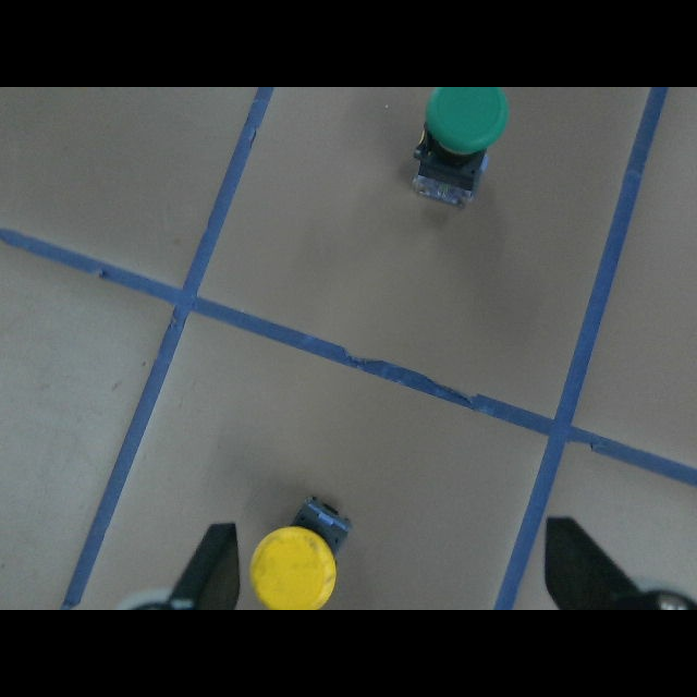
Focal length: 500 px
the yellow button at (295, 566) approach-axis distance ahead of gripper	5.8 cm
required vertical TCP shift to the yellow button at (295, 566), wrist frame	down 4.2 cm
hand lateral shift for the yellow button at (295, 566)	left 3.6 cm
